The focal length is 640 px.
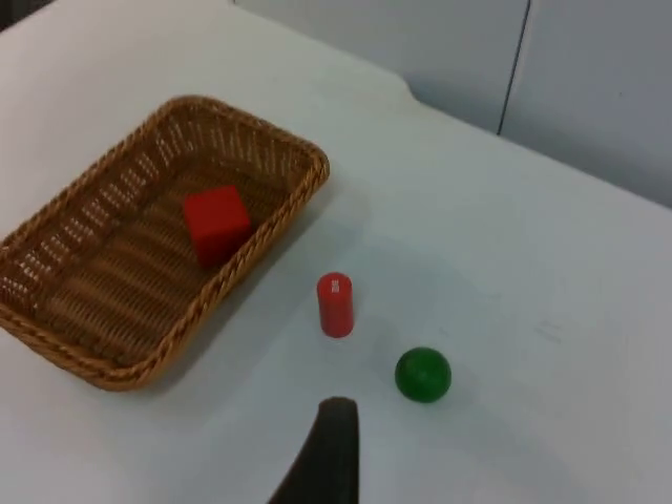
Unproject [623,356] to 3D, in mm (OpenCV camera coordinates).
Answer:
(245, 73, 549)

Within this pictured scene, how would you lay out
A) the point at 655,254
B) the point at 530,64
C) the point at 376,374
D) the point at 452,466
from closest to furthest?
the point at 452,466, the point at 376,374, the point at 655,254, the point at 530,64

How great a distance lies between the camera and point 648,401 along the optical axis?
1.717ft

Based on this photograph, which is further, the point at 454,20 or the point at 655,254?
the point at 454,20

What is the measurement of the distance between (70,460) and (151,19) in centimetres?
61.8

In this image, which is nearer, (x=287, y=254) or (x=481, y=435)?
(x=481, y=435)

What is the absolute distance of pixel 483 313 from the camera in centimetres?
57.9

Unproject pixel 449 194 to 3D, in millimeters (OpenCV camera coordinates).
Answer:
(120, -79, 669)

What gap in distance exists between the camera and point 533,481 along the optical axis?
48.6 cm

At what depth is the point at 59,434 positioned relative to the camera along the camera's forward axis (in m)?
0.521

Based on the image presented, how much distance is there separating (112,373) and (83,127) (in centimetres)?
38.1

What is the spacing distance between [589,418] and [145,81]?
62.8 cm

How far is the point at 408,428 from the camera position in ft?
1.686

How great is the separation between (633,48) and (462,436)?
0.391 m

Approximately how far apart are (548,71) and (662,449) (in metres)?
0.386

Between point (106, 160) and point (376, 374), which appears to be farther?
point (106, 160)

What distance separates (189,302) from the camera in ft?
1.920

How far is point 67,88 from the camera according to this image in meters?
0.792

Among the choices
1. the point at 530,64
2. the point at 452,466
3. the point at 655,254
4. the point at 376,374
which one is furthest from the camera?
the point at 530,64

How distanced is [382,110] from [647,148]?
28.7 centimetres

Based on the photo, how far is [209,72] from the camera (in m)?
0.804

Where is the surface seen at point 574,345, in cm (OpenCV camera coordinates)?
(20.7, 6.5, 55.6)

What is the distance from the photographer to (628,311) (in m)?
0.576
